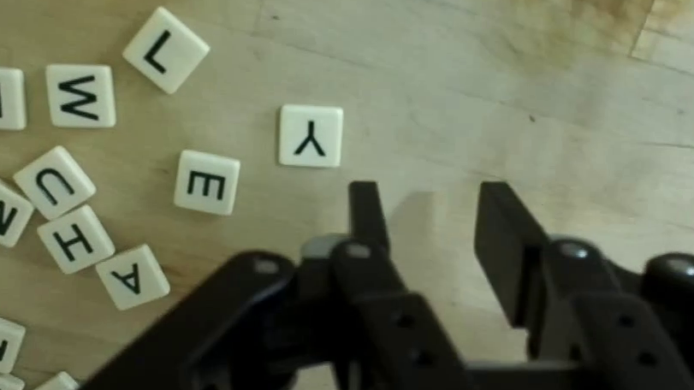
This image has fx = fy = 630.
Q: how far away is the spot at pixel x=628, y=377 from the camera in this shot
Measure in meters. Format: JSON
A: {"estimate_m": 0.087}
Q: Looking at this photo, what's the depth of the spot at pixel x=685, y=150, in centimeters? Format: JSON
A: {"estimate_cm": 20.2}
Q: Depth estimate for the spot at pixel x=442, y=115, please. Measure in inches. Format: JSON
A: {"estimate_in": 7.6}
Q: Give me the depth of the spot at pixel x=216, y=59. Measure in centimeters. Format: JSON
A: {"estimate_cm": 18.5}
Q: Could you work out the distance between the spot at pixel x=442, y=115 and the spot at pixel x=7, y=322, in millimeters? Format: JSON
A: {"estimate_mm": 163}
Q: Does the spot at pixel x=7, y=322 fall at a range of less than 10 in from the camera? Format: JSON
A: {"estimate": true}
